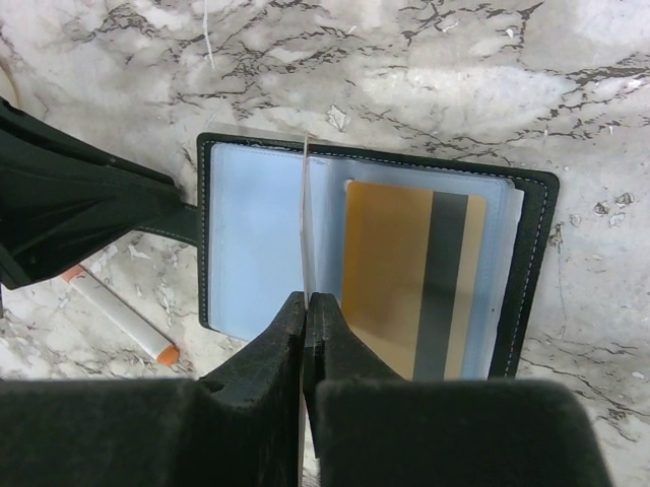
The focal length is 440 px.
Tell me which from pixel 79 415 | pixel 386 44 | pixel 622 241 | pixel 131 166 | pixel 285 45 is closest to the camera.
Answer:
pixel 79 415

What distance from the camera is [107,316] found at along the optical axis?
0.28 m

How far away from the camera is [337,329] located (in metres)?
0.11

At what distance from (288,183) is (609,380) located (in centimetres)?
15.0

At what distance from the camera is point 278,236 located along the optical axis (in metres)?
0.20

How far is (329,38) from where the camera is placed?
0.18 m

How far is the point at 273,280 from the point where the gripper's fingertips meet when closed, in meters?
0.07

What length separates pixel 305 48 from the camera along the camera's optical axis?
190mm

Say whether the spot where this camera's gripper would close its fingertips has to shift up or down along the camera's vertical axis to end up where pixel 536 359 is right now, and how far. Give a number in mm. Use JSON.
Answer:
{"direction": "down", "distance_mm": 27}

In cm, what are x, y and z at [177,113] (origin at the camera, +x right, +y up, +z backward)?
(-7.7, 6.8, -23.2)

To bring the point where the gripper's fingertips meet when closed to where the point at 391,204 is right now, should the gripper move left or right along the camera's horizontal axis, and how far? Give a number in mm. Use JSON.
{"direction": "right", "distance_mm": 31}

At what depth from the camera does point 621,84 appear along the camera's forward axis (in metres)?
0.14

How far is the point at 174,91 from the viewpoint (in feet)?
0.75

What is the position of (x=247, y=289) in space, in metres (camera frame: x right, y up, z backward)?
(-0.039, -0.023, -0.221)

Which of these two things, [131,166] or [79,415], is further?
[131,166]

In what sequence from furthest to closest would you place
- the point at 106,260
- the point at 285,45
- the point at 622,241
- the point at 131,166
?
the point at 106,260 > the point at 131,166 > the point at 285,45 > the point at 622,241

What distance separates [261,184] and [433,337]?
0.334 ft

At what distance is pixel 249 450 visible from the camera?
5.0cm

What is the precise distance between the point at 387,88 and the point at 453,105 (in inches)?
1.09

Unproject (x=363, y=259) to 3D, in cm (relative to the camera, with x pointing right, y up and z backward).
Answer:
(1.6, -0.7, -18.2)

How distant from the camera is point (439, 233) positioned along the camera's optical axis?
6.67 inches

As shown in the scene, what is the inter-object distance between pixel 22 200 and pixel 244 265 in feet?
0.32

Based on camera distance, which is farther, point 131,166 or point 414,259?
point 131,166

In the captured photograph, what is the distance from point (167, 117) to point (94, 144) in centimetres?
6.4

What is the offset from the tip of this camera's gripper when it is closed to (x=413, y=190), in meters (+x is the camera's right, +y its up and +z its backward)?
(0.039, 0.040, -0.023)

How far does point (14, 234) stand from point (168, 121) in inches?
3.62

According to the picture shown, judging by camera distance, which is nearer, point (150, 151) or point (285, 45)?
point (285, 45)
